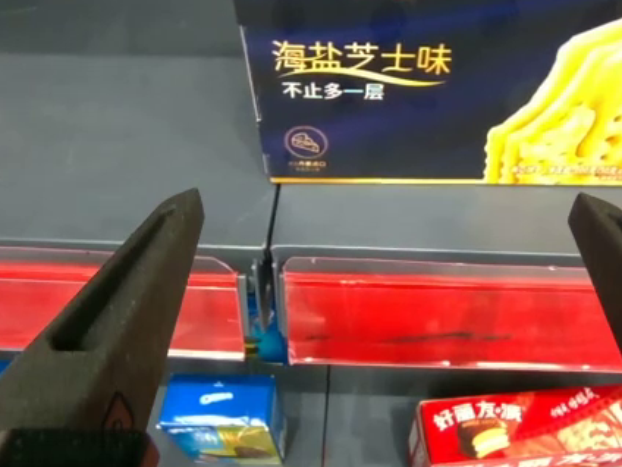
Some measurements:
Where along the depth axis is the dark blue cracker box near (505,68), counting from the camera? roughly 15.7 cm
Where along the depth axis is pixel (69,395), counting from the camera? roughly 7.1 cm
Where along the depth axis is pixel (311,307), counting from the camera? roughly 18.7 cm
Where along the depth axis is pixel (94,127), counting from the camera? roughly 24.0 cm
